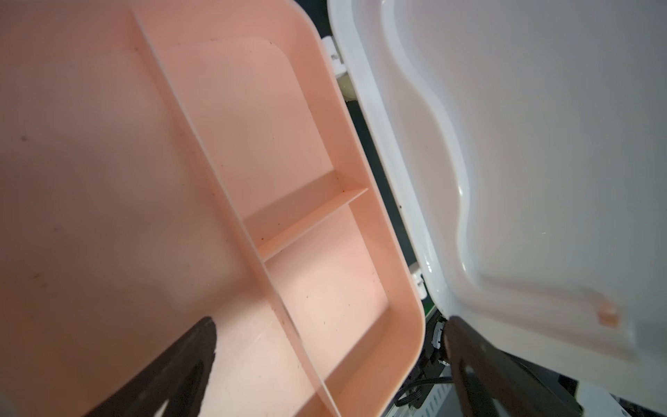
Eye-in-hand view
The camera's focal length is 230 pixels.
From where the camera stands, is pixel (384, 385) or pixel (485, 80) closer?
Should be pixel (485, 80).

Which is closest to the camera between pixel (191, 381) and pixel (304, 90)?
That's pixel (191, 381).

which is deeper pixel (465, 395) or pixel (573, 203)
That would be pixel (573, 203).

If you stretched a string from pixel (485, 80) straight to pixel (507, 194), how long would it be? (in centimeters)
Close to 5.9 cm.

Could you estimate how far pixel (507, 194) is from the camera? (in centimeters)
The depth is 13.1 cm.

